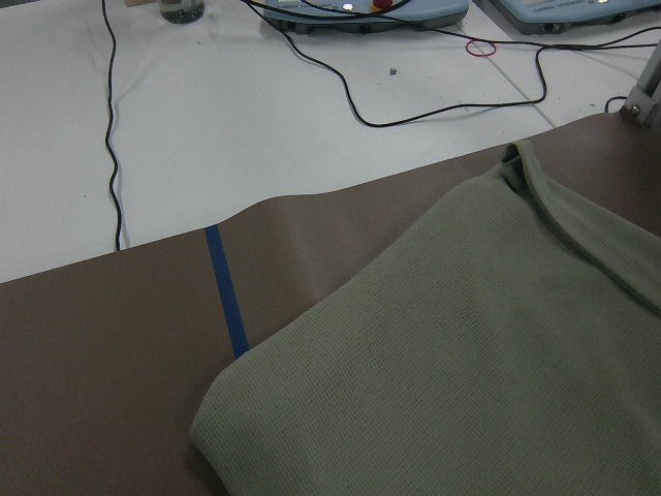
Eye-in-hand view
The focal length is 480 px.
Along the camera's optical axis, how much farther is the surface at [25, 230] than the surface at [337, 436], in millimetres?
Around 236 mm, I think.

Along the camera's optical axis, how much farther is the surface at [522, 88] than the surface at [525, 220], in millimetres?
Around 267 mm, I think.

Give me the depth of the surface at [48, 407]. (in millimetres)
Roughly 288 mm from the viewpoint.

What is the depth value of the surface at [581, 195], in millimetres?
Estimated at 369 mm.

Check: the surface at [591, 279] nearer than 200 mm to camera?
Nope.

